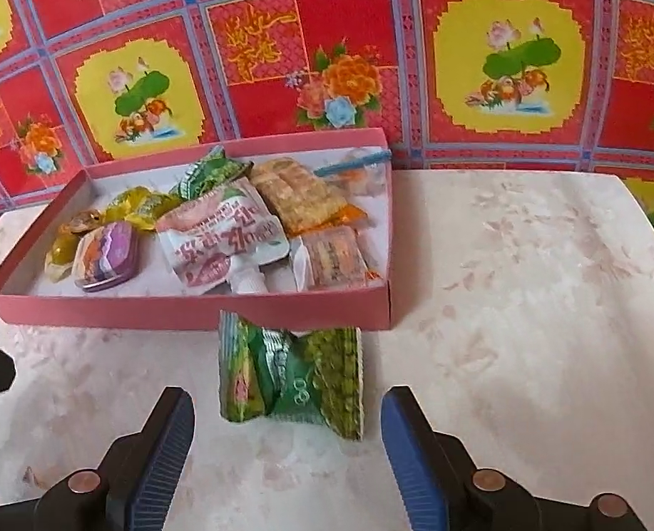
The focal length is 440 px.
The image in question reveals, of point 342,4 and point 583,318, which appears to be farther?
point 342,4

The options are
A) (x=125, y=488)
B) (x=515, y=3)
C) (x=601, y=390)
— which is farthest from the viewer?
(x=515, y=3)

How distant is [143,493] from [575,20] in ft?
1.121

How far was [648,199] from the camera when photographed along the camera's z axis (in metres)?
0.320

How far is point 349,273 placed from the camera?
0.763ft

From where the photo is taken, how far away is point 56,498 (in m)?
0.060

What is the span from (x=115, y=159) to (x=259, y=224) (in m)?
0.200

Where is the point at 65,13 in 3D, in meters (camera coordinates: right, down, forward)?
(-0.204, -0.207, 0.263)

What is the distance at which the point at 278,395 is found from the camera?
0.175 meters

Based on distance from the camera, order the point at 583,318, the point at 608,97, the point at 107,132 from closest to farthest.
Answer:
the point at 583,318 < the point at 608,97 < the point at 107,132

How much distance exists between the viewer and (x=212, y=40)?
0.284m

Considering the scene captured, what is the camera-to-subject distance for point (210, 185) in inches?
11.95

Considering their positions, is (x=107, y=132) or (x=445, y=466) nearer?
(x=445, y=466)

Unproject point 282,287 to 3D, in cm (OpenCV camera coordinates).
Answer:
(-2.5, 1.3, 25.0)

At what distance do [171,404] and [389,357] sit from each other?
0.129 metres

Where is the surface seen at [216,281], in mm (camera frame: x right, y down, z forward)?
(-63, 9, 245)

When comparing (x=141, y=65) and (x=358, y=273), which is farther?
(x=141, y=65)

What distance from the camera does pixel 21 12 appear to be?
10.12 inches

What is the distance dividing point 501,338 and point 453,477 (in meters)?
0.144

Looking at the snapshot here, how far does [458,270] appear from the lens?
0.243 m

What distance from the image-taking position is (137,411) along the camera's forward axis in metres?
0.199

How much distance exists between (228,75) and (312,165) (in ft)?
0.314

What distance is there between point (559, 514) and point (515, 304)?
165 mm
